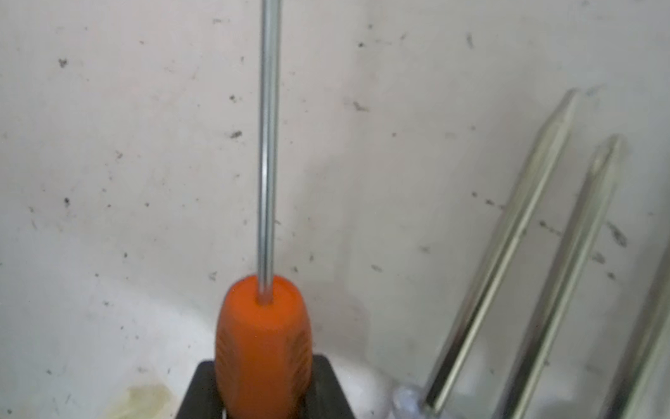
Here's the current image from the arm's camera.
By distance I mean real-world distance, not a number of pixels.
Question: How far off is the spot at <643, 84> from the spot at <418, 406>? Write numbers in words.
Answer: Eight centimetres.

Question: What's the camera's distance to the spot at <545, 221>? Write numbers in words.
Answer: Ten centimetres.

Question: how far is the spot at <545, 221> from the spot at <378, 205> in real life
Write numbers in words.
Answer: Four centimetres.

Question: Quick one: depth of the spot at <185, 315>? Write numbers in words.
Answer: Eleven centimetres.

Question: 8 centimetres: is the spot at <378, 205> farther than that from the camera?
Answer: Yes.

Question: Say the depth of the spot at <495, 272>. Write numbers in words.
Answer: Eleven centimetres.

